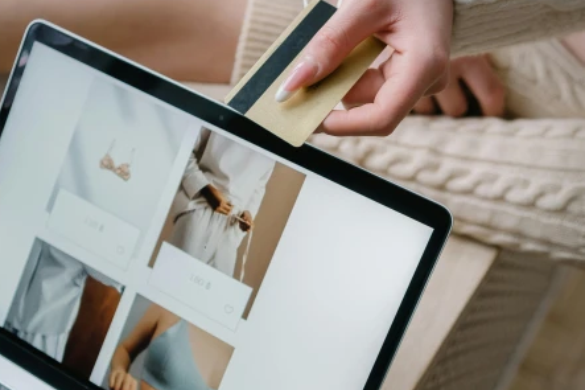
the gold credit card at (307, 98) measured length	9.2 cm
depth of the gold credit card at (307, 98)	67.6 cm
